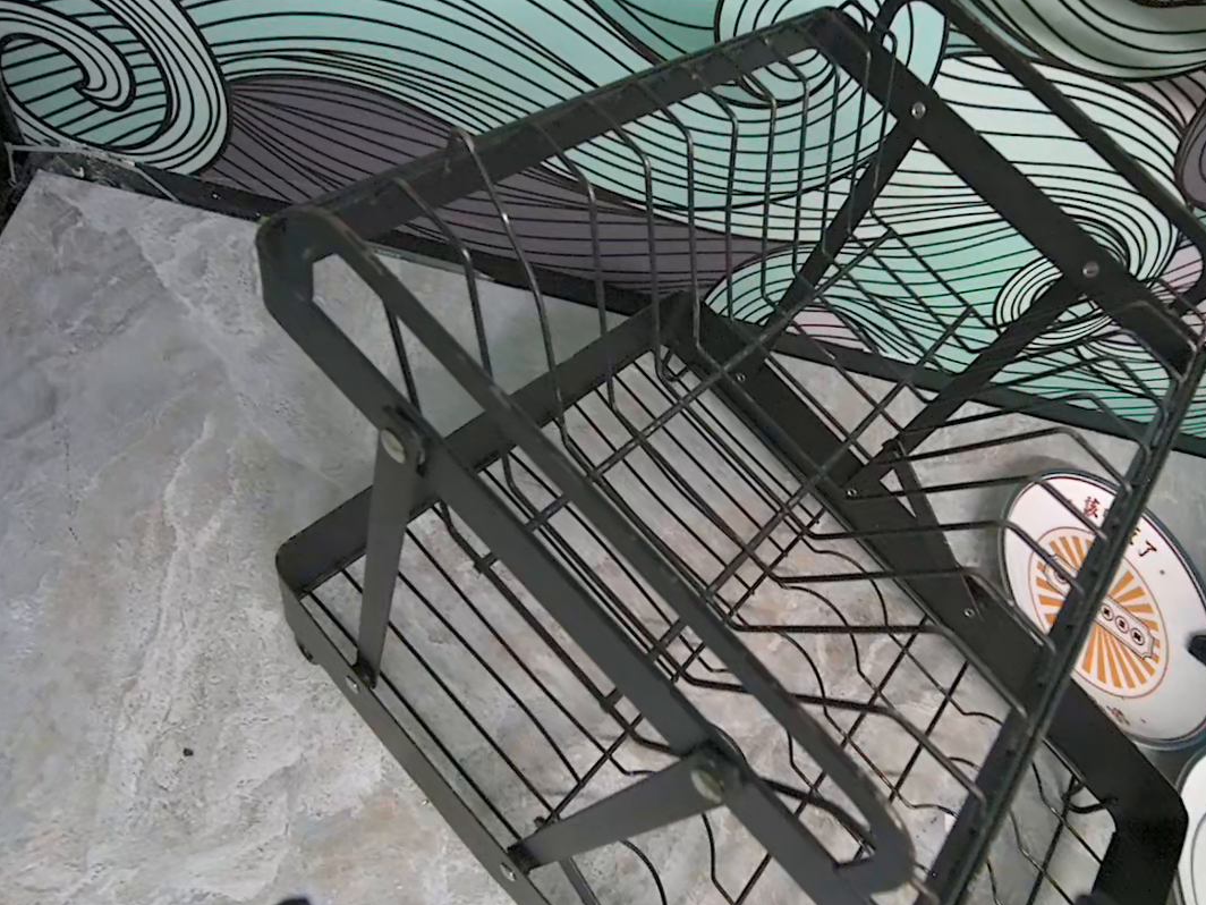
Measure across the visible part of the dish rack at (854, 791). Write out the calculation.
Physical size ≈ 32.1 cm
Opposite edges: (279, 574), (1119, 564)
Size in the image = √((1119 − 279)² + (574 − 564)²) = 840 px
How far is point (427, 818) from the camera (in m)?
0.349
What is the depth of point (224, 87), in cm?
44.9
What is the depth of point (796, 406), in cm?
47.6
